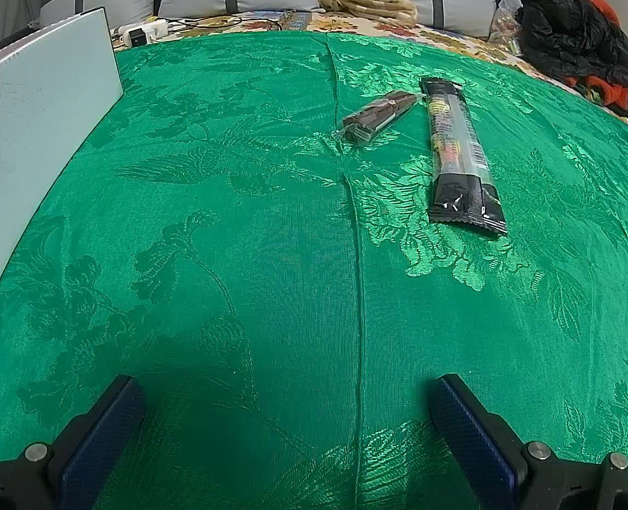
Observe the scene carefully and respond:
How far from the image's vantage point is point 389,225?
0.535 ft

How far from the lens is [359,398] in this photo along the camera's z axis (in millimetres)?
108

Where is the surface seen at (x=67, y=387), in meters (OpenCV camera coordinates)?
(-0.095, 0.050, 0.098)

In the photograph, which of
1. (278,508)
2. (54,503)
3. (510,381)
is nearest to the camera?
(54,503)

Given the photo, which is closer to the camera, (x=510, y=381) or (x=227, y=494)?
(x=227, y=494)

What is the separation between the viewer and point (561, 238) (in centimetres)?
17.2

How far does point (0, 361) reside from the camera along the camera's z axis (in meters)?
0.10

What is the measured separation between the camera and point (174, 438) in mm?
93

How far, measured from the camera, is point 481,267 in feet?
0.49

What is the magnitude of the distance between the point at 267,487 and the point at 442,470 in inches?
2.31

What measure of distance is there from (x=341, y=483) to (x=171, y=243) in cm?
12.4

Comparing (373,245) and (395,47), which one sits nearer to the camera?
(373,245)

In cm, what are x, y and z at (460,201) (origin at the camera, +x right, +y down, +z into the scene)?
(7.8, -2.9, 16.8)

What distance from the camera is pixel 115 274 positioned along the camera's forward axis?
0.441 feet

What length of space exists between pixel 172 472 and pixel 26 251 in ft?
0.49

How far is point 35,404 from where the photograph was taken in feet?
0.30

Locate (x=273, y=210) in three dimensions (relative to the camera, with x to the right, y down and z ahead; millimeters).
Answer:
(-20, -22, 165)

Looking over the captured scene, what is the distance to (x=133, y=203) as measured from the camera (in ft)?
0.54

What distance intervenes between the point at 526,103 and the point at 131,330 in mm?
443

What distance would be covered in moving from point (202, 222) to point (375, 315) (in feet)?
0.30

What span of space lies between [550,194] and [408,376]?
18.8cm

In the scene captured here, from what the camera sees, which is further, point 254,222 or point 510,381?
point 254,222

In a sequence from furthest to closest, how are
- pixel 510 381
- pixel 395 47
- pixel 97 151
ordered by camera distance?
1. pixel 395 47
2. pixel 97 151
3. pixel 510 381
